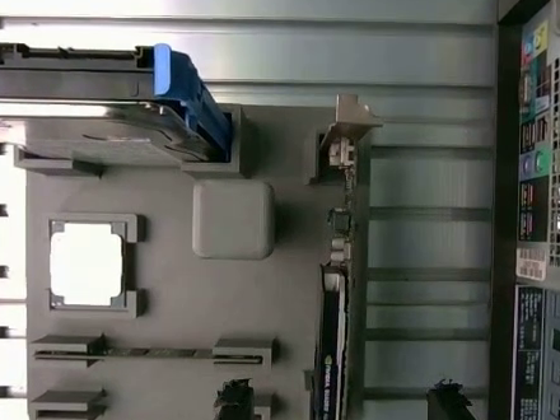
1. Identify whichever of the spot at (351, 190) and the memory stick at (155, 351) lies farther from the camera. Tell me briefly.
The memory stick at (155, 351), I'd say.
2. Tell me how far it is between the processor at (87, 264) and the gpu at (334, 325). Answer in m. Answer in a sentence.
I get 0.160 m.
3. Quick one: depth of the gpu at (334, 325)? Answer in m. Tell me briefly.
Looks like 0.243 m.
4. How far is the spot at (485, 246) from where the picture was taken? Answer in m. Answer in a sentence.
I'd estimate 0.318 m.
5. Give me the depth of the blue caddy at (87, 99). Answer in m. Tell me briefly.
0.178 m from the camera.
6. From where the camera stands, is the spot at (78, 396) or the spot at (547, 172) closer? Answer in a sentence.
The spot at (547, 172) is the nearer one.
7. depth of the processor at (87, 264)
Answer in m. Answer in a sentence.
I'd say 0.310 m.
